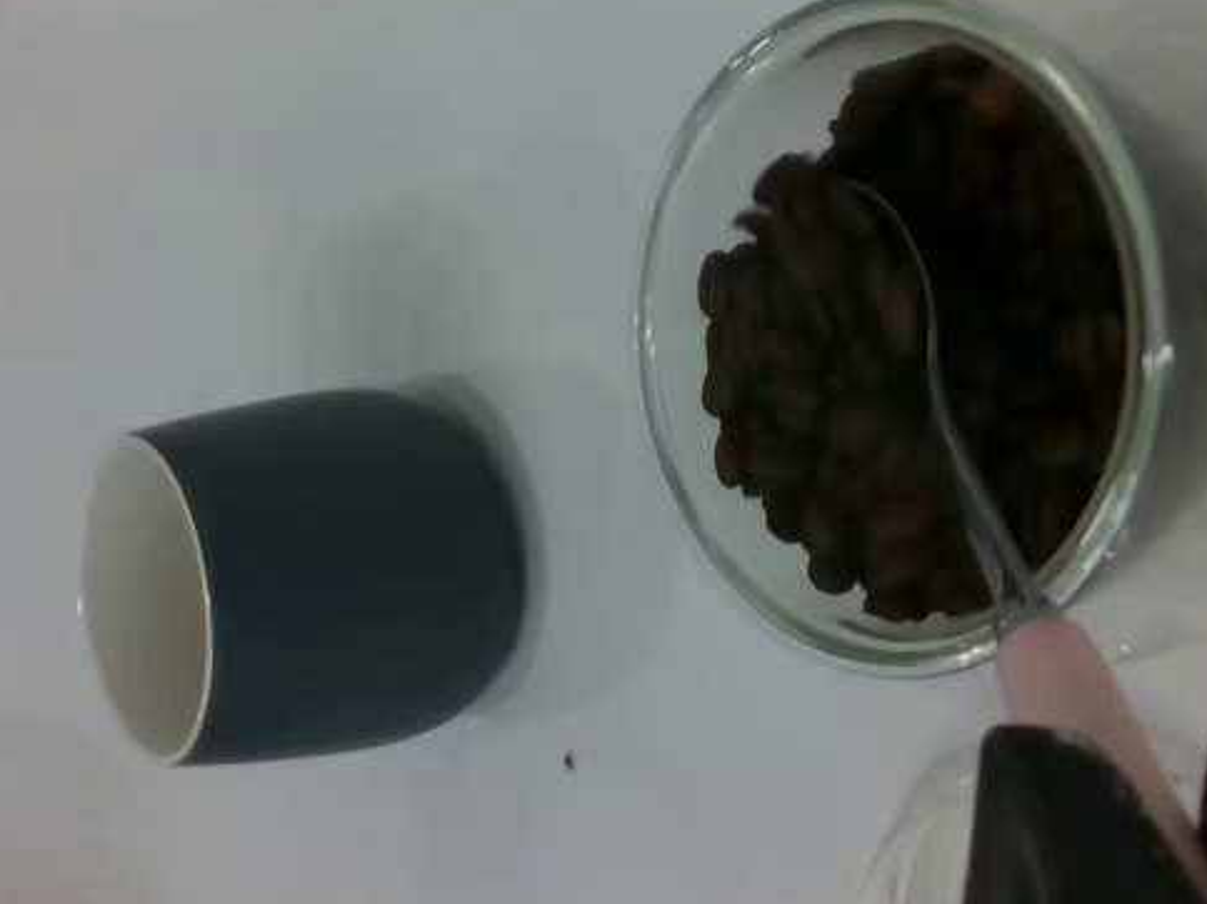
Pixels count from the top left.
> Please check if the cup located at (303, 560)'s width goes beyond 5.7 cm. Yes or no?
Yes
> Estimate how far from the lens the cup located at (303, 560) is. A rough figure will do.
0.35 m
